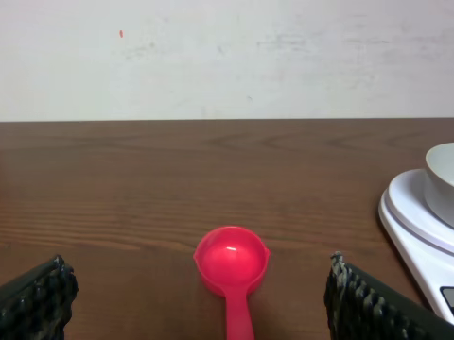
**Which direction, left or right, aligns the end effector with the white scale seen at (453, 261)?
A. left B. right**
B

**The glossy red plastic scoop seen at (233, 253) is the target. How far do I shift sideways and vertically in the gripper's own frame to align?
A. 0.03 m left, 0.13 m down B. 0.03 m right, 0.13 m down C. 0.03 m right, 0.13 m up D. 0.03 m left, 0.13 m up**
B

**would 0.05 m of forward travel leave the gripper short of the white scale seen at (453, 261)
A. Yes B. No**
A

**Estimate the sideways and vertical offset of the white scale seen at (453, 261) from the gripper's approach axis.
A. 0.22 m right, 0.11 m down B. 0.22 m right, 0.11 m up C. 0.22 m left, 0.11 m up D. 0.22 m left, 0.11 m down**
A

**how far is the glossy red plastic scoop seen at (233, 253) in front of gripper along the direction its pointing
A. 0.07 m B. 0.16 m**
B

